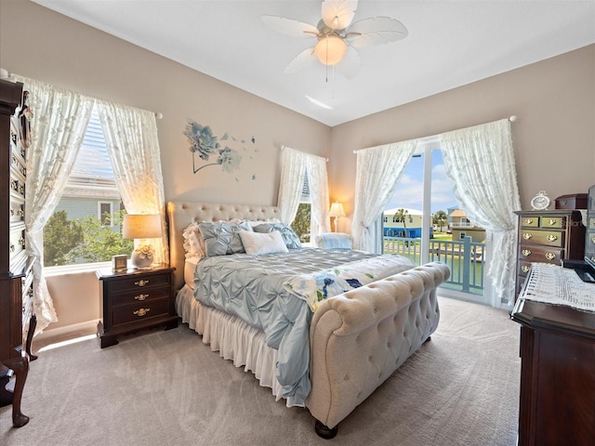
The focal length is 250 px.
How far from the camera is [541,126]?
305 centimetres

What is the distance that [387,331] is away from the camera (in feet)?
5.62

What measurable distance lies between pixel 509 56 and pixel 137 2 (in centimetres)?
397

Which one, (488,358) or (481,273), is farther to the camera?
(481,273)

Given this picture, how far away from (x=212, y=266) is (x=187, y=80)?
8.01 ft

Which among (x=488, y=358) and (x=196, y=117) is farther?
(x=196, y=117)

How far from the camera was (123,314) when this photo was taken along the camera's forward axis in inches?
94.4

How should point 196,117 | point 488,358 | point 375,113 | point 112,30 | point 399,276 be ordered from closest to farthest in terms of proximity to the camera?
1. point 399,276
2. point 488,358
3. point 112,30
4. point 196,117
5. point 375,113

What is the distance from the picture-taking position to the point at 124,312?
2.40m

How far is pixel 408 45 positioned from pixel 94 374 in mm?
4217

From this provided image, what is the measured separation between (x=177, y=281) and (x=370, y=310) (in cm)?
244

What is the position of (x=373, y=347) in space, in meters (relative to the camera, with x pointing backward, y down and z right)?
(-1.60, 0.79, 0.48)

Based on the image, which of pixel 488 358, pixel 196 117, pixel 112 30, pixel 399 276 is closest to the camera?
pixel 399 276

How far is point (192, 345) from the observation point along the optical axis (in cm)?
241

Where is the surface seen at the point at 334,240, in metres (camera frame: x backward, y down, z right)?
(-4.11, 0.28, 0.60)

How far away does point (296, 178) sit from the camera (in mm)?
4484

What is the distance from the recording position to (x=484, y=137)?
3.35m

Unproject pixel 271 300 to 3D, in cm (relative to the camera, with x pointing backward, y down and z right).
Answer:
(-175, 54, -18)

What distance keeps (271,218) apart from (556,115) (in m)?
3.77

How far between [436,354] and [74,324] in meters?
3.53

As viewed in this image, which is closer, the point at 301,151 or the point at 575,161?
the point at 575,161

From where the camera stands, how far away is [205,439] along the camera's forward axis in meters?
1.38

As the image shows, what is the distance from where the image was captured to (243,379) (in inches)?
74.7
